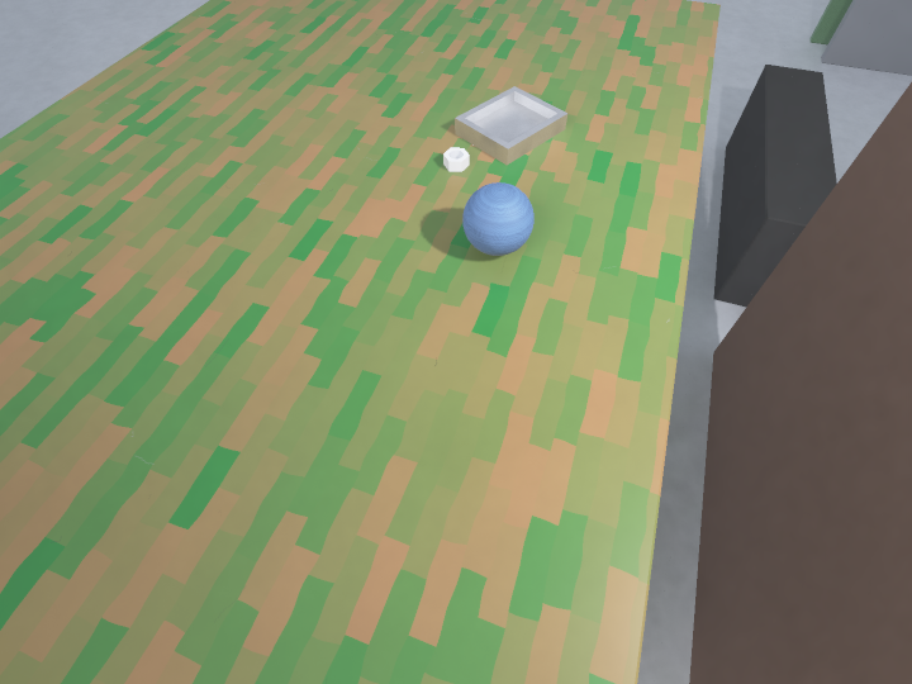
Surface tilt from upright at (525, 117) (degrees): 90
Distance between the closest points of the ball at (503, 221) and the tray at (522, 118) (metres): 0.099
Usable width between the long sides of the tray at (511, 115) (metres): 0.070
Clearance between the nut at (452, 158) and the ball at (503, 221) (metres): 0.092
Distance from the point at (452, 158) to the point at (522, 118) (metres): 0.123
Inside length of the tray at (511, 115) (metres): 0.087
